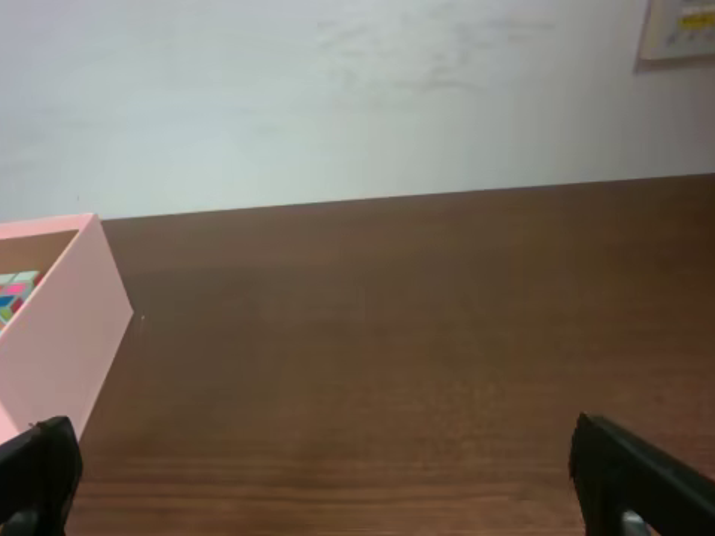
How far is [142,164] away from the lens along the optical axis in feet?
1.94

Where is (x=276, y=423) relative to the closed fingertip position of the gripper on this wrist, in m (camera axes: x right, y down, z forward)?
(-0.045, 0.068, 0.220)

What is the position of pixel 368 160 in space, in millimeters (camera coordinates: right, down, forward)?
(13, -134, 604)

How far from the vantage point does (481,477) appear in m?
0.28

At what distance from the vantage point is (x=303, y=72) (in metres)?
0.55

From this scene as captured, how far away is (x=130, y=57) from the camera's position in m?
0.53

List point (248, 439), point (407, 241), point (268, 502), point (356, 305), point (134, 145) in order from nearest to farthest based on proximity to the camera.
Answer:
point (268, 502), point (248, 439), point (356, 305), point (407, 241), point (134, 145)

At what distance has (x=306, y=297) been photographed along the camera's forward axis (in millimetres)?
441

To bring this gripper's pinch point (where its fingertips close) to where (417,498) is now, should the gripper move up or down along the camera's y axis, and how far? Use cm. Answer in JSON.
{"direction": "down", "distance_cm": 9.2}

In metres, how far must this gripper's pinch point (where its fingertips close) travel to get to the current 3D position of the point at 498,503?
0.21

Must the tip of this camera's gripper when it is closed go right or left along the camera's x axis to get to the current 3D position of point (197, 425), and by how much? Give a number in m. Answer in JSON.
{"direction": "left", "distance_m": 0.098}

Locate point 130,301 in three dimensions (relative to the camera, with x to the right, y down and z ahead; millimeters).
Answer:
(-219, 32, 446)

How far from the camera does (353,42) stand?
53.4cm

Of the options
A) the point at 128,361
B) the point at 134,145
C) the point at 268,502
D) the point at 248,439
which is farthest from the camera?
the point at 134,145

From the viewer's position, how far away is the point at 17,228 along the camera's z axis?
0.38 m

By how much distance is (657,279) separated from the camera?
0.44m

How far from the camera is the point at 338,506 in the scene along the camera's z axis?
265 mm

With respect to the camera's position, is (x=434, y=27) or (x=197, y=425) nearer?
(x=197, y=425)

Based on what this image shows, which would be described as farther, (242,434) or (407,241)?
(407,241)

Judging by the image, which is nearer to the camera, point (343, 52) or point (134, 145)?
point (343, 52)

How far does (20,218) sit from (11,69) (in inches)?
7.79

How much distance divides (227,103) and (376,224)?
22.7 centimetres

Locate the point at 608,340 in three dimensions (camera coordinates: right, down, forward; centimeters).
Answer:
(18.4, 5.3, 37.4)

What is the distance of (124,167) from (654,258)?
1.955 ft

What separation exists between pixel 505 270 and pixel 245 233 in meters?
0.29

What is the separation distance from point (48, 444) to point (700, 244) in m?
0.56

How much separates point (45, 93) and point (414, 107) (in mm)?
440
